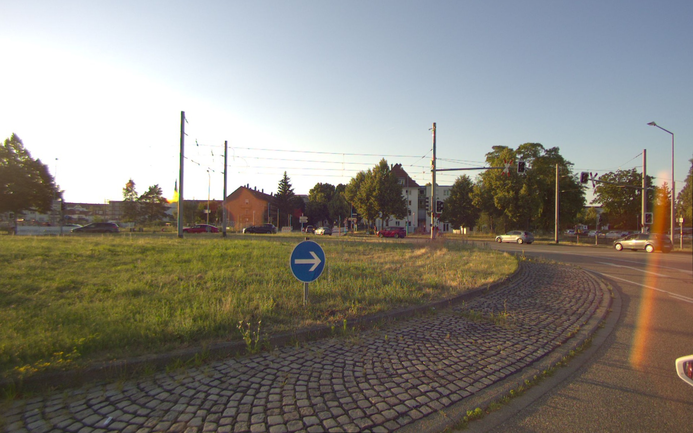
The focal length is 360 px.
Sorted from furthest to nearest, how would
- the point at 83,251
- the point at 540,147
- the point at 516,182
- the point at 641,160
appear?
1. the point at 540,147
2. the point at 516,182
3. the point at 641,160
4. the point at 83,251

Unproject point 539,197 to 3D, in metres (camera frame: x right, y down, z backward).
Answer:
(26.48, -2.85, -49.39)

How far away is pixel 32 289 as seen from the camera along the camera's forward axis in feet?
18.9

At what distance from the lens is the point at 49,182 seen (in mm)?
58222

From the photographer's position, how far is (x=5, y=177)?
53.8 metres

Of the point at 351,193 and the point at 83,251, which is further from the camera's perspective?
the point at 351,193

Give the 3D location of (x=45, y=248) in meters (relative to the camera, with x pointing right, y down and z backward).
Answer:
(-9.37, 0.87, -10.97)

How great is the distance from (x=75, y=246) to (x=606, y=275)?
16706mm

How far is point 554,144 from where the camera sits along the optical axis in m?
51.6

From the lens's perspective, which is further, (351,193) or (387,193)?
(351,193)

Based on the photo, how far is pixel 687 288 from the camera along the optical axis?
8.84 m

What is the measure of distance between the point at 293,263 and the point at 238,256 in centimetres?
565

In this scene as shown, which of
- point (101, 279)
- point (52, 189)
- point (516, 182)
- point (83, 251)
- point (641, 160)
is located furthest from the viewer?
point (52, 189)

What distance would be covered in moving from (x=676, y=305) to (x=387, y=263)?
6150mm

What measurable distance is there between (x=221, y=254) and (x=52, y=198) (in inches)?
2194

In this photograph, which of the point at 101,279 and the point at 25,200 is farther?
the point at 25,200

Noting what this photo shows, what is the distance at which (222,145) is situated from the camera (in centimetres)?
3324

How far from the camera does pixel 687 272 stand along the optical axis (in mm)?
11949

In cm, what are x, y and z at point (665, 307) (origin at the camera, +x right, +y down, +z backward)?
(580, 156, -652)

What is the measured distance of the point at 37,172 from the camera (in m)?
57.5

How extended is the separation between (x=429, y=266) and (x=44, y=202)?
7052 centimetres

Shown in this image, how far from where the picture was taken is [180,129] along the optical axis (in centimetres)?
2435

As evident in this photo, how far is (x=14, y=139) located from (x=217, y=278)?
71.6 m
